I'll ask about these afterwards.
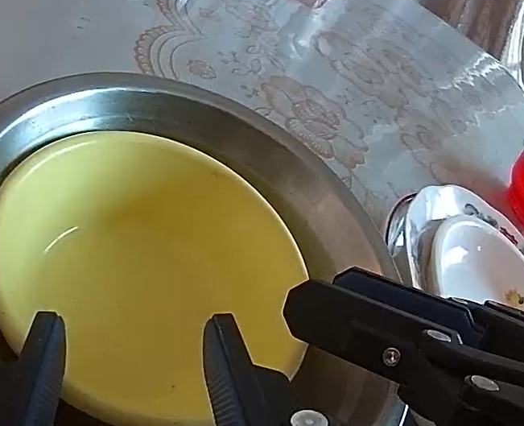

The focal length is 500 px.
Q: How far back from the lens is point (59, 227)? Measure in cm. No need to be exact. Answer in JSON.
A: {"estimate_cm": 17}
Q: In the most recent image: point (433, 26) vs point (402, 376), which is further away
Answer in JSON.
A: {"estimate": "point (433, 26)"}
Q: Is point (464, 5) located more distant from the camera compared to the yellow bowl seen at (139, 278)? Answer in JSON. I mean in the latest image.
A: {"estimate": true}
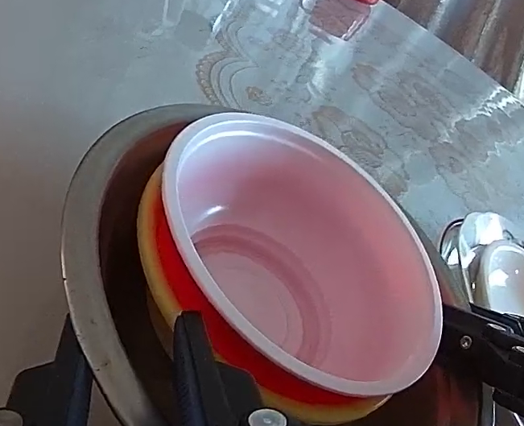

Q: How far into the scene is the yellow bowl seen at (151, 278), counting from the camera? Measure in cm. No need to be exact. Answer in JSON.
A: {"estimate_cm": 12}
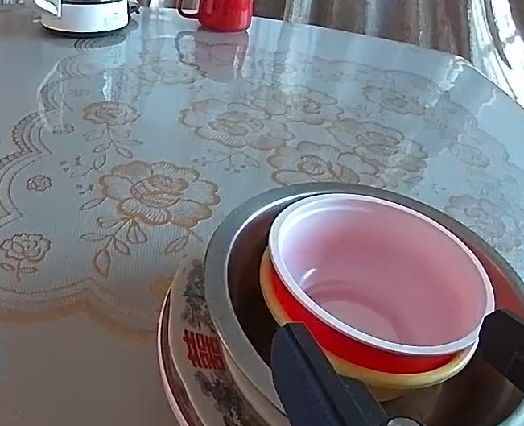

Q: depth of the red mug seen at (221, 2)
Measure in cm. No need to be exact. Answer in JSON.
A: {"estimate_cm": 73}
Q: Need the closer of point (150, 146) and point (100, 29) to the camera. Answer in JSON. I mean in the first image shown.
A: {"estimate": "point (150, 146)"}
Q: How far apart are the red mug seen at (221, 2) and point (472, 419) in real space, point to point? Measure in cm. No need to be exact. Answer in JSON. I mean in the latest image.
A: {"estimate_cm": 70}
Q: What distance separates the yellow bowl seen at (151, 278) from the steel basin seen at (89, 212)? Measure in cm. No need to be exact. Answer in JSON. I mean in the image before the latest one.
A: {"estimate_cm": 3}
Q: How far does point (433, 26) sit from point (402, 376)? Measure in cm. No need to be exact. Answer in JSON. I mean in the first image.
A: {"estimate_cm": 83}
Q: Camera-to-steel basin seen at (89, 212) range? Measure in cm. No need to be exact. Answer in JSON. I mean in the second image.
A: {"estimate_cm": 13}
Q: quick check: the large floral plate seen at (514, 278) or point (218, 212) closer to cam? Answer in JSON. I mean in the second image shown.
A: {"estimate": "point (218, 212)"}
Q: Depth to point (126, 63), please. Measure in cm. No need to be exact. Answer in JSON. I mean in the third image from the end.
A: {"estimate_cm": 29}
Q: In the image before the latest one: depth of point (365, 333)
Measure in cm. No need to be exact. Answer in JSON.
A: {"estimate_cm": 18}
